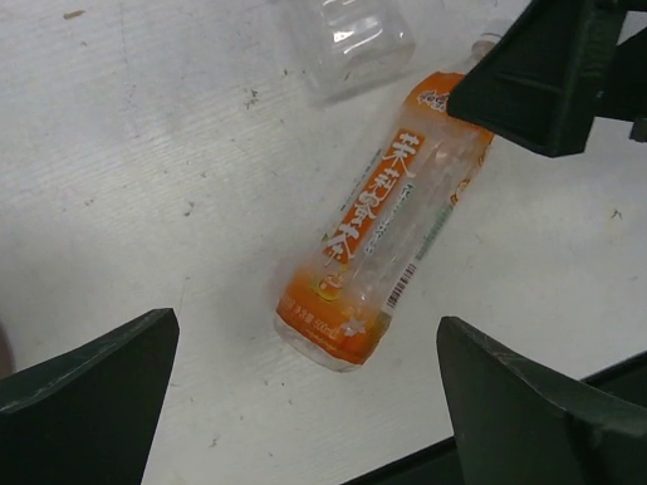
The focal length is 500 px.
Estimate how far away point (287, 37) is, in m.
0.30
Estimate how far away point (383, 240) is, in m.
0.27
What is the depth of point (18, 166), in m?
0.29
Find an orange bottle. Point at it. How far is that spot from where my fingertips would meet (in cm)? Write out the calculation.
Where the fingertips would meet: pixel (304, 325), depth ~ 14.9 cm
Orange bottle: pixel (342, 294), depth ~ 26.4 cm
Forward = object depth - fingertip depth = 26.4 - 14.9 = 11.5 cm
Right of the fingertips ~ 1.6 cm
Down from the fingertips ~ -0.3 cm
Distance = sqrt(forward**2 + right**2 + down**2) = sqrt(11.5**2 + 1.6**2 + (-0.3)**2) = 11.6 cm
